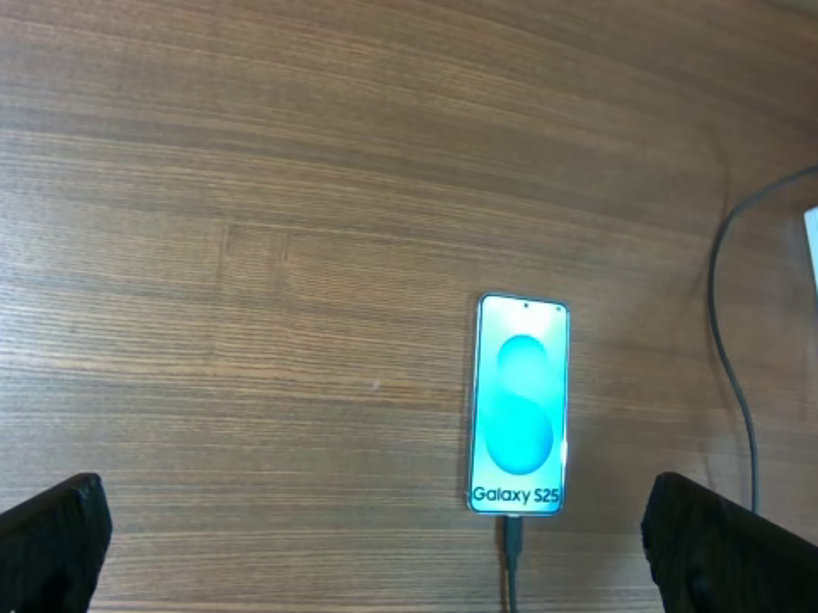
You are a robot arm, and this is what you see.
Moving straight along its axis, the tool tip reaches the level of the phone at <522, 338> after 26.4 centimeters.
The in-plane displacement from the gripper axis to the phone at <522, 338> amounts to 9.7 centimeters to the right and 11.5 centimeters down.
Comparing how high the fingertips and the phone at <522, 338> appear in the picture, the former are lower.
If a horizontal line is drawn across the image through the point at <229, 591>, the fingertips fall above it.
